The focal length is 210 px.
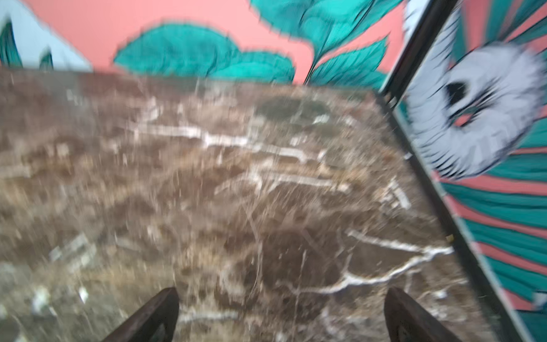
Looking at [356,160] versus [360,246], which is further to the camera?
[356,160]

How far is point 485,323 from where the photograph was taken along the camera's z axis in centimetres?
18.1

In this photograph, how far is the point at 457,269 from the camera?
8.21 inches

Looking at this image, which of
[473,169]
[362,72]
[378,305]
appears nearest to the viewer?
[378,305]

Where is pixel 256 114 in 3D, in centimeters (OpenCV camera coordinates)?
(-2.5, -8.2, 33.3)

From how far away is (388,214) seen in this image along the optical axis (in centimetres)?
24.1

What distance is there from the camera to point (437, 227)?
23.6 centimetres

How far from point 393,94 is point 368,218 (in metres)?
0.30

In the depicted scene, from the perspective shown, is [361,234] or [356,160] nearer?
[361,234]

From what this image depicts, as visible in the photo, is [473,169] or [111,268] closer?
[111,268]

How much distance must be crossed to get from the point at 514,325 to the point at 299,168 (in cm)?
27.4

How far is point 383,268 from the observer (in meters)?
0.20

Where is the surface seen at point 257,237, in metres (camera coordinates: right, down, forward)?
(-0.016, 0.065, 0.217)

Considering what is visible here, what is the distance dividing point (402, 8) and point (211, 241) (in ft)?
1.47

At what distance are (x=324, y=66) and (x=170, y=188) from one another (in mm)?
350

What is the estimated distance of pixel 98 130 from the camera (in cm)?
29.2

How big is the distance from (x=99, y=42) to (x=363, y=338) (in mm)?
543

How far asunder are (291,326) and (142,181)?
21.5 cm

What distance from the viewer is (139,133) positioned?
0.960 feet

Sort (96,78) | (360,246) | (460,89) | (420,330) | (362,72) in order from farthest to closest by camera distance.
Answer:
1. (362,72)
2. (96,78)
3. (460,89)
4. (360,246)
5. (420,330)

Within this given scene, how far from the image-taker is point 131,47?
0.38 m

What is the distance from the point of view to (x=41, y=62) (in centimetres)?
39.1

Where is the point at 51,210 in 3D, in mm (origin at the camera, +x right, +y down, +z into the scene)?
(-229, 38, 222)
